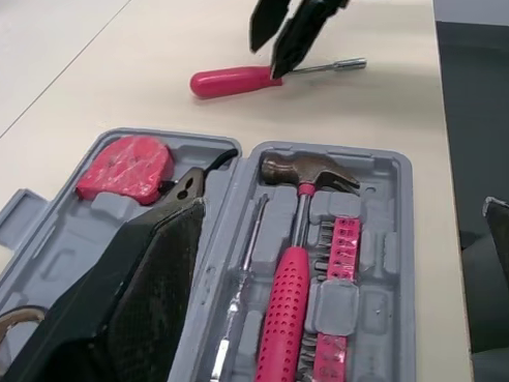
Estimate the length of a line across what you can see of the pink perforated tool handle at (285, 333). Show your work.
Actual size ≈ 2.1 cm
Opposite edges: (263, 331), (300, 336)
Size in pixels = √((300 − 263)² + (336 − 331)²) = 37 px
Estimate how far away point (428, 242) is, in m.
0.270
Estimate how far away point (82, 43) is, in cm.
45.1
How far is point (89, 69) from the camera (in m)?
0.417
